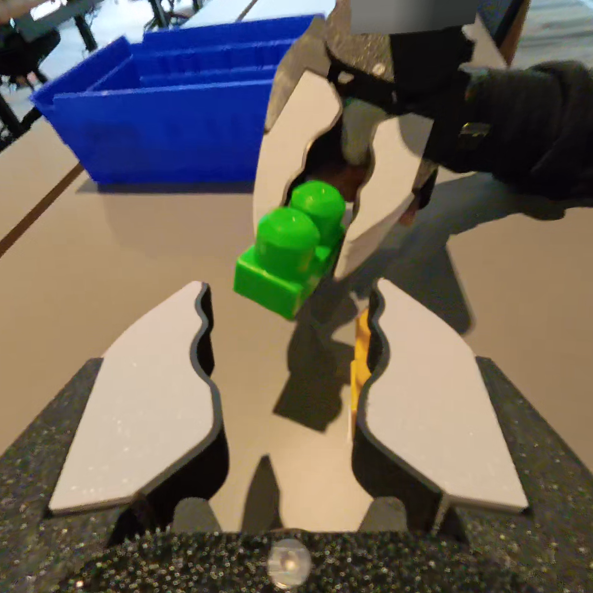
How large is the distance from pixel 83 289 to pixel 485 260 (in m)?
0.35

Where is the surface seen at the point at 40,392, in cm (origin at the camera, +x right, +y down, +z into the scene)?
(-18.5, 7.1, 25.9)

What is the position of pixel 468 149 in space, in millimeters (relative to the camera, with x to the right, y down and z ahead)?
(140, -118, 309)

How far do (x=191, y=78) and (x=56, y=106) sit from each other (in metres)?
0.21

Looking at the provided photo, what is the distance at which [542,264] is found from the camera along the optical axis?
0.29 m

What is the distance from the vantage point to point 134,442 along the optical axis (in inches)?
2.70

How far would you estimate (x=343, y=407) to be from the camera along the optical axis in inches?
8.90

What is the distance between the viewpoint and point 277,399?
0.23 meters

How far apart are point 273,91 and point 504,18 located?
804 mm

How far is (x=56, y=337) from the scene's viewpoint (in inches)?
11.58

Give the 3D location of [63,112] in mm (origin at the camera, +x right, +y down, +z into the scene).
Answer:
(-240, -185, 385)

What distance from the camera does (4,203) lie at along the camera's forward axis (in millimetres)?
455

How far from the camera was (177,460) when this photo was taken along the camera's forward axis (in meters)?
0.07

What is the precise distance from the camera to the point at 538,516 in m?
0.06

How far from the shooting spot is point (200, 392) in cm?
8.0

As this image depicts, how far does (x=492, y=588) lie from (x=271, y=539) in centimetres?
3.0
